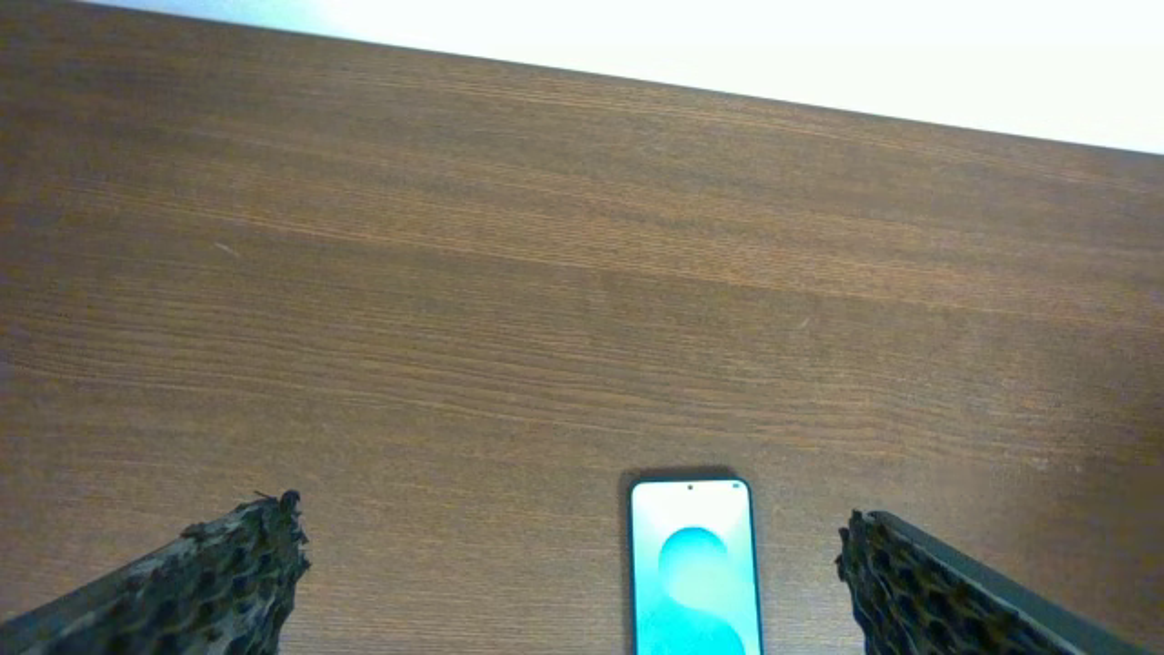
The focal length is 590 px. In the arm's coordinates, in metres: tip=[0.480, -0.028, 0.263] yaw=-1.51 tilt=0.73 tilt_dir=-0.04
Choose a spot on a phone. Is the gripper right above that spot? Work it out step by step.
Phone: pixel (693, 535)
Where the gripper would land: (538, 502)
Gap right in the image ≈ 0.092 m
Gap up in the image ≈ -0.018 m
Image right, in the arm's axes = (cos(yaw), sin(yaw)) = (cos(-1.51), sin(-1.51)) = (0.061, -0.998)
Image up, in the arm's axes = (-sin(yaw), cos(yaw)) = (0.998, 0.061)
Move = gap right × image right + gap up × image up = 0.092 × (0.061, -0.998) + (-0.018) × (0.998, 0.061) = (-0.012, -0.093) m
New position = tip + move = (0.480, -0.028) + (-0.012, -0.093) = (0.468, -0.121) m
Length of the move = √((-0.012)² + (-0.093)²) = 0.094 m
Lined up (within 0.02 m)? 0.094 ≥ 0.02, so no
